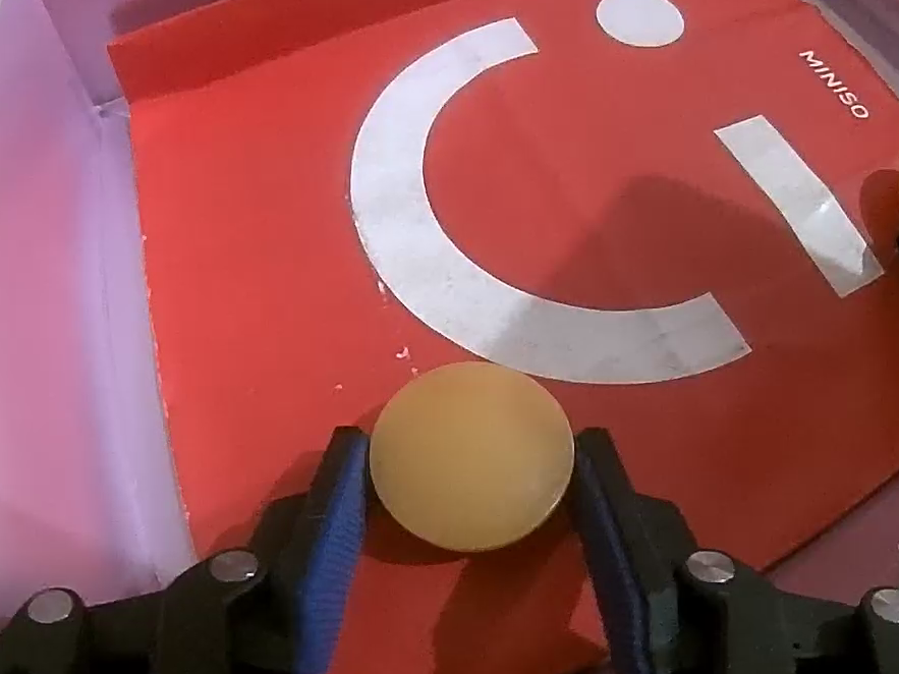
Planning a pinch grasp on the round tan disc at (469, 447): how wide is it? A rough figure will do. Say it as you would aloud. four centimetres
